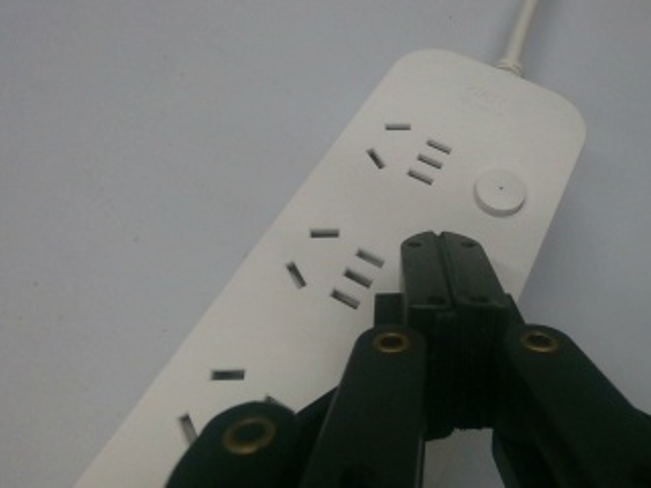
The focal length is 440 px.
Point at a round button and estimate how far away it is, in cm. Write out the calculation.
Location: (501, 188)
Endpoints: (475, 193), (525, 193)
Size in pixels = 525 - 475 = 50 px
Real size: about 1.5 cm
Distance from the camera = focal length * real size / size in pixels = 440 * 1.5 / 50 = 13.2 cm
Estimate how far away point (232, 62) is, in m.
0.185
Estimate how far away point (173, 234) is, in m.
0.149
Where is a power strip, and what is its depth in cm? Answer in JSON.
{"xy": [450, 157], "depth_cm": 13.3}
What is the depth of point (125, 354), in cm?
13.1
